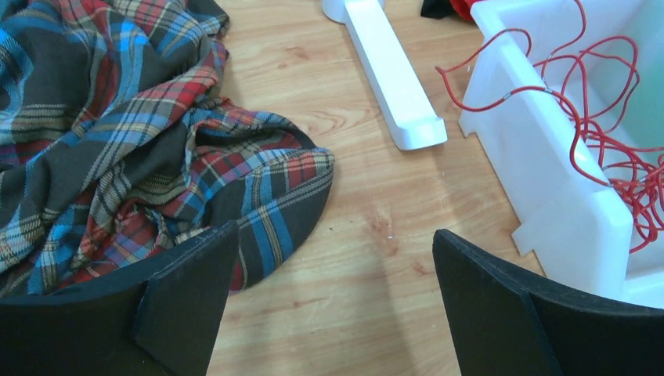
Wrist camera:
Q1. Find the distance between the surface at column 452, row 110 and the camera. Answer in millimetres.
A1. 257

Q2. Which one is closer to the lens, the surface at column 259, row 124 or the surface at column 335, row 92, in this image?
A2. surface at column 259, row 124

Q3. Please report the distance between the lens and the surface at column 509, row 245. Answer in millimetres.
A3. 206

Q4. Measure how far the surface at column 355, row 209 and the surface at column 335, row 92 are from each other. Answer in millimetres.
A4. 105

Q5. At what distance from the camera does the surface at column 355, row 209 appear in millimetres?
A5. 224

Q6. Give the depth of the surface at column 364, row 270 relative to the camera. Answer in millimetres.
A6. 205

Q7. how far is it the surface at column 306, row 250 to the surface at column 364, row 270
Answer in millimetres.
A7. 38

